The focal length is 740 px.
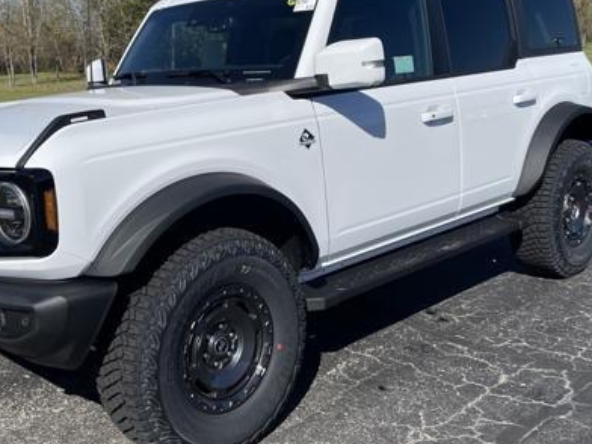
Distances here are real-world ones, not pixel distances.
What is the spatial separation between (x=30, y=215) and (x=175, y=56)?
1.78 metres

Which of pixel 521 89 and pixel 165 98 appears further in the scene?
pixel 521 89

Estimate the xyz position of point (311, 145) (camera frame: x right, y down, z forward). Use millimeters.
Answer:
(68, -335, 3251)

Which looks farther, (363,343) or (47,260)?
(363,343)

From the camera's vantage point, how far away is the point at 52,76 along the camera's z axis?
54.3m

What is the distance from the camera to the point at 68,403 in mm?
3404

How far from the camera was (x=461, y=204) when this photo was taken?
169 inches

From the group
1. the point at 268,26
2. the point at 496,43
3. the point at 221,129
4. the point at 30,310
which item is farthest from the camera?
the point at 496,43

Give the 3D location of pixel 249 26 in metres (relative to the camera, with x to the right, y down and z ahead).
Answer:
(-0.23, -0.99, 3.69)

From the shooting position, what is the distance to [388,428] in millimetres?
3253

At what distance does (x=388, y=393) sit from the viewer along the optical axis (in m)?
3.57

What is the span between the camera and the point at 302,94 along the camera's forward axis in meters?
3.27

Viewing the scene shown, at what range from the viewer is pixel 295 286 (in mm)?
3174

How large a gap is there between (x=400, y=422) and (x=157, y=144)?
5.27 ft

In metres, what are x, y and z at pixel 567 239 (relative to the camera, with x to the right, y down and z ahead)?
(1.83, 0.11, 5.26)

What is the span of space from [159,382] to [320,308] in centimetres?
90

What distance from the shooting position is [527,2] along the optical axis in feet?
16.5

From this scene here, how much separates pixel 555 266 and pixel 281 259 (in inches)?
104

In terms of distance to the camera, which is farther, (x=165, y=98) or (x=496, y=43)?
(x=496, y=43)

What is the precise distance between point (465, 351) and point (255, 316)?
147cm

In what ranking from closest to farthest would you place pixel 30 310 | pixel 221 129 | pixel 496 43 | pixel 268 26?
pixel 30 310 → pixel 221 129 → pixel 268 26 → pixel 496 43

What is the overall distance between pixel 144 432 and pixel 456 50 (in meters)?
2.75

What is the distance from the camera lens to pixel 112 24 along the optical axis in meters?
25.4
